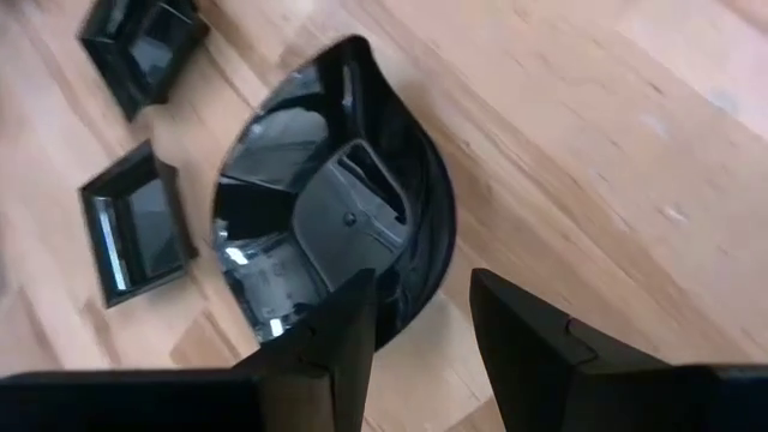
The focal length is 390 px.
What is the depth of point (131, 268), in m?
0.189
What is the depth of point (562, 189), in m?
0.116
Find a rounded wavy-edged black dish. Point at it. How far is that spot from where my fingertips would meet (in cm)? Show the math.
Where the fingertips would meet: pixel (428, 282), depth ≈ 10.9 cm
Rounded wavy-edged black dish: pixel (334, 205), depth ≈ 14.2 cm
Ahead = object depth − fingertip depth = 14.2 − 10.9 = 3.3 cm
Right of the fingertips ≈ -3.1 cm
Down from the fingertips ≈ -2.2 cm
Total distance = √(ahead² + right² + down²) = √(3.3² + (-3.1)² + (-2.2)²) = 5.0 cm
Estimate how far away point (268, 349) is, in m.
0.063
